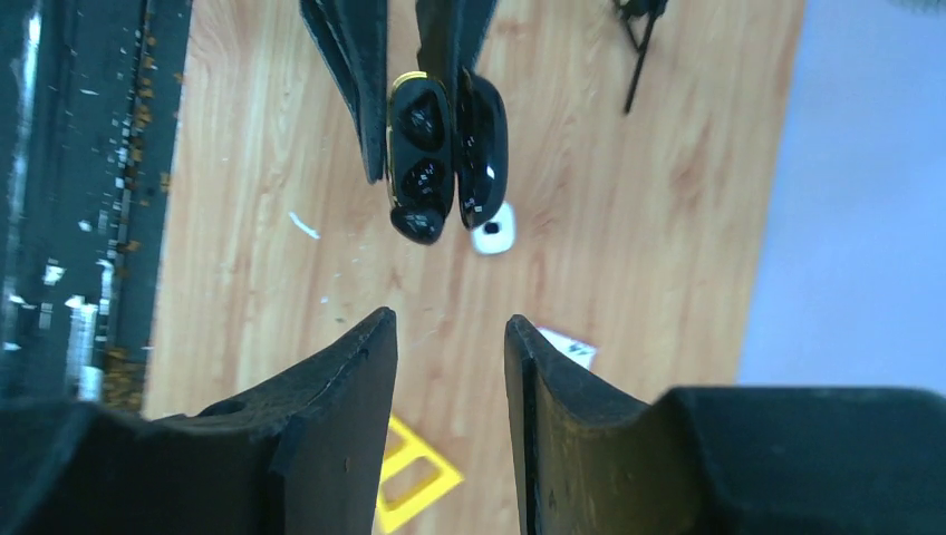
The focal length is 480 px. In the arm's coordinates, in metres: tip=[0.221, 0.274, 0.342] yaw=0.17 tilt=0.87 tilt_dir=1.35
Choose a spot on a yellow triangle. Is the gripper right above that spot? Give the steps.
Yellow triangle: at (414, 483)
Where the gripper would land: (320, 255)
Offset right in the picture ≈ 0.087 m
Offset up in the picture ≈ -0.244 m
Picture right, in the arm's axes = (cos(yaw), sin(yaw)) = (cos(0.17), sin(0.17)) = (0.986, 0.169)
Picture up, in the arm's axes = (-sin(yaw), cos(yaw)) = (-0.169, 0.986)
Move = offset right × picture right + offset up × picture up = 0.087 × (0.986, 0.169) + (-0.244) × (-0.169, 0.986) = (0.127, -0.226) m
Goal = tip + move = (0.221, 0.274) + (0.127, -0.226) = (0.348, 0.048) m
Distance to move = √(0.127² + (-0.226)²) = 0.259 m
Lined up (within 0.02 m)? 0.259 ≥ 0.02, so no
